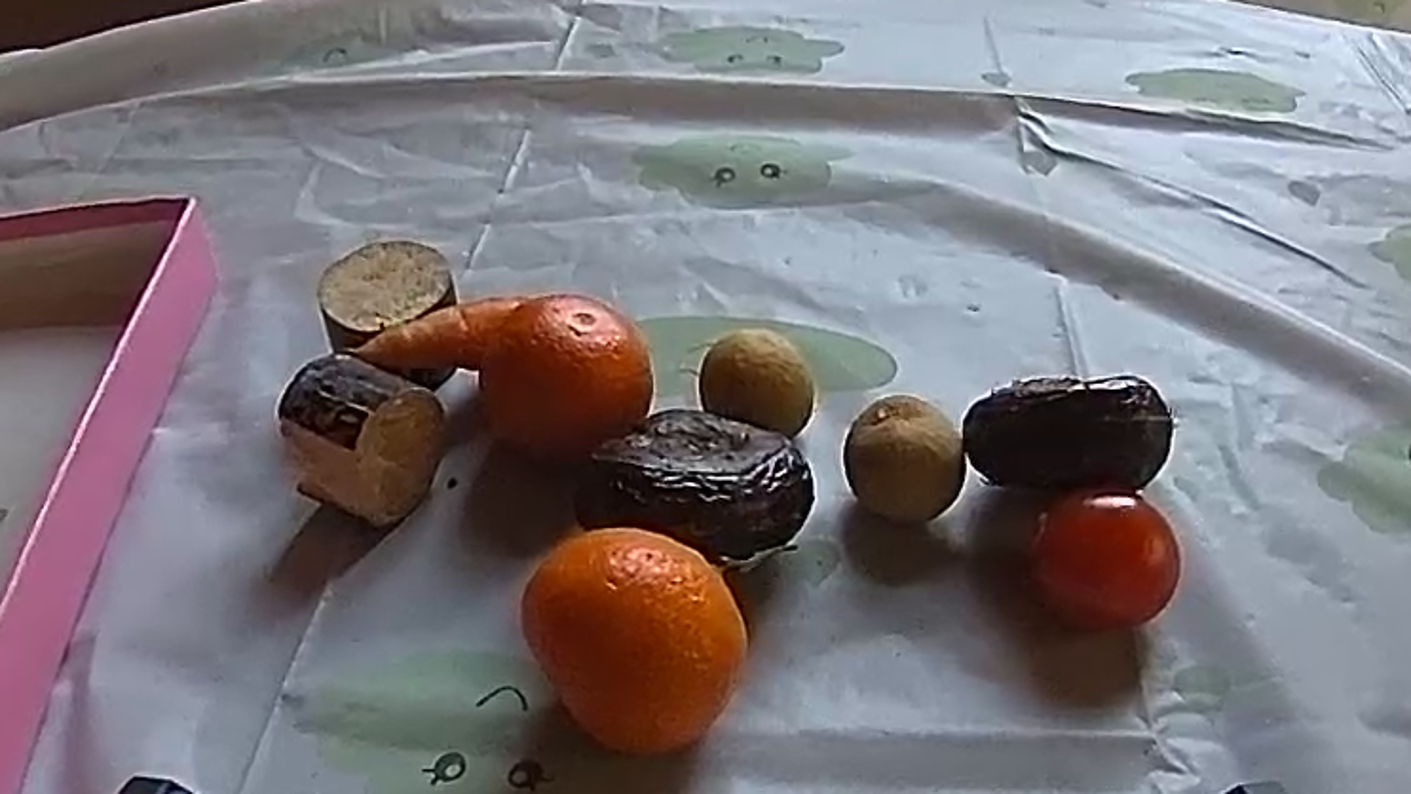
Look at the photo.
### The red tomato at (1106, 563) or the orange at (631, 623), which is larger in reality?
orange

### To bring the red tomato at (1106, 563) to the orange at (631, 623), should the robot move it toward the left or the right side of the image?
left

